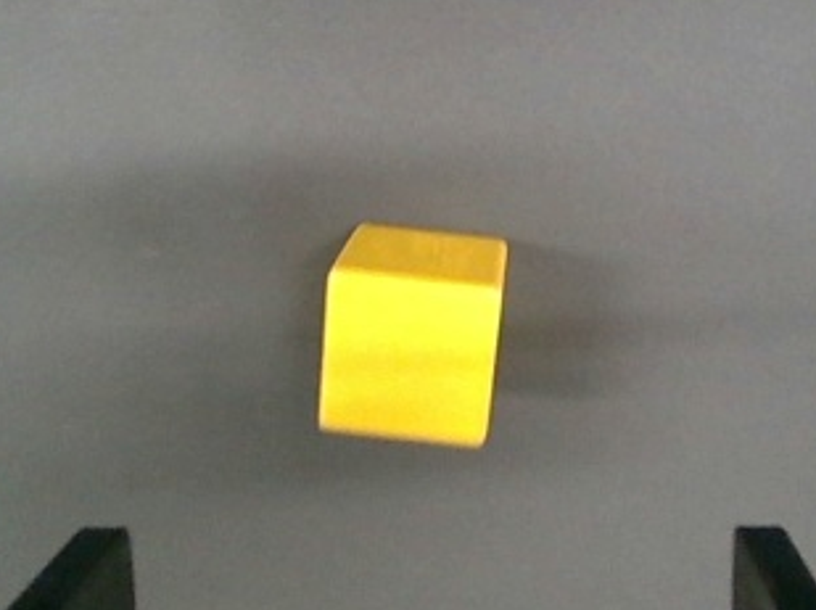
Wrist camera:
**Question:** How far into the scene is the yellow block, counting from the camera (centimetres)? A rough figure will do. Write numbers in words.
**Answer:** twenty-eight centimetres

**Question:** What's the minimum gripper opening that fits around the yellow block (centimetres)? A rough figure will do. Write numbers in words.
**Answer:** five centimetres

